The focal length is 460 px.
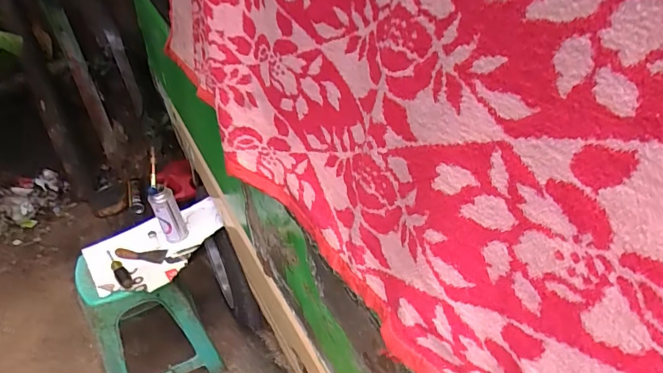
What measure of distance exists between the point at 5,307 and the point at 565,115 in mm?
2119

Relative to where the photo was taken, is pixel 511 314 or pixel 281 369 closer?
pixel 511 314

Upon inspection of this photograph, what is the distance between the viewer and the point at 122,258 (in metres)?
1.25

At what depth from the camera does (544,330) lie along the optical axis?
0.32m

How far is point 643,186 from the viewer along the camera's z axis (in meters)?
0.25

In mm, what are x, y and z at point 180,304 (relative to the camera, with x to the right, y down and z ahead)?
(-423, 331, 1284)

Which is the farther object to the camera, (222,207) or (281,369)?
(281,369)

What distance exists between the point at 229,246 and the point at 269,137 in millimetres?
689

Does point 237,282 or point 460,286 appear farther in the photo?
point 237,282

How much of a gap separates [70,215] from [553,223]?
2248 millimetres

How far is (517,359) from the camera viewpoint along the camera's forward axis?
13.67 inches

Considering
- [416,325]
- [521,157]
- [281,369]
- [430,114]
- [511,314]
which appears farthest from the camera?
[281,369]

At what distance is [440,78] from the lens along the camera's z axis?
0.38 m

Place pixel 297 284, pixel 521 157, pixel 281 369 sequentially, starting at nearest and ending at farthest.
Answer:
pixel 521 157 < pixel 297 284 < pixel 281 369

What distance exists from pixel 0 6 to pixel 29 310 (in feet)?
4.08

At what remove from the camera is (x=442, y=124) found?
37.1 cm

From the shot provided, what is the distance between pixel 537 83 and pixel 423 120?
0.375 ft

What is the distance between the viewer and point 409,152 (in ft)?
1.40

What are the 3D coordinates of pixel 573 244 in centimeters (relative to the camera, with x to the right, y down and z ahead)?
(15.4, 3.7, 29.1)

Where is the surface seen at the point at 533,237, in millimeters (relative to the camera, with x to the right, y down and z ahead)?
(140, 35, 316)

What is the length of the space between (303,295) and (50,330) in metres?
1.35

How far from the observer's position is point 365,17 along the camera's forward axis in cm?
50.0

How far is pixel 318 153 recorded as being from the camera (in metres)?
0.62
